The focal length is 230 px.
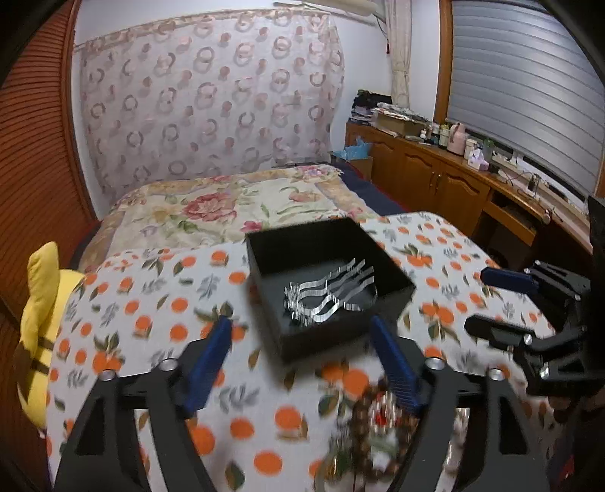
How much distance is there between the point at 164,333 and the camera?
0.651ft

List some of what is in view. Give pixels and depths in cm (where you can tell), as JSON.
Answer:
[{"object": "clear wavy-armed holder", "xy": [329, 299]}, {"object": "open box", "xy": [329, 280], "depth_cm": 25.6}]

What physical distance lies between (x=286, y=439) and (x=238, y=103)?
205.5 centimetres

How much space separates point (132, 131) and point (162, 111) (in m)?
0.302

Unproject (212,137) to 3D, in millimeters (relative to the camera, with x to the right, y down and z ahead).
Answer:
(-748, -995, 1646)

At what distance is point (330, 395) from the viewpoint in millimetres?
167

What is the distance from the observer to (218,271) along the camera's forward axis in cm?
27.2

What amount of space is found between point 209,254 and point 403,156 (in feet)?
5.426

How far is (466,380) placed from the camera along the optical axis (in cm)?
6.1

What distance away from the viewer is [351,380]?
17.8 centimetres

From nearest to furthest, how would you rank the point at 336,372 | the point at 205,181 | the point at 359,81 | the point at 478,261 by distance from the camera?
the point at 336,372
the point at 478,261
the point at 205,181
the point at 359,81

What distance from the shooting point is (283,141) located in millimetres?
1896

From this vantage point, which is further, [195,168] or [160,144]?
[195,168]

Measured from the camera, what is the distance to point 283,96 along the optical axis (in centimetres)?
163.6

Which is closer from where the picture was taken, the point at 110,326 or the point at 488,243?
the point at 110,326

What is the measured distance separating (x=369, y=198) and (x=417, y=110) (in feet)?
4.390

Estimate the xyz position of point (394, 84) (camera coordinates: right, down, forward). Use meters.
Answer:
(0.833, -1.557, 1.551)

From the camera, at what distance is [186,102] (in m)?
1.373
